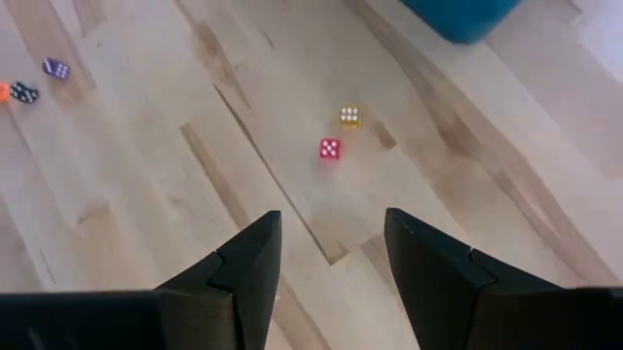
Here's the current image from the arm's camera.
Operator: Scanning the image like a line of Arabic text, which would you come to first, the small black die at column 24, row 93 or the tiny red die at column 329, row 144?
Robot: the tiny red die
Operator: If one person said the tiny red die at column 329, row 144 is left of the small black die at column 24, row 93 and another said the small black die at column 24, row 93 is left of the tiny red die at column 329, row 144, which claim would be right, the second claim or the first claim?
Robot: the second claim
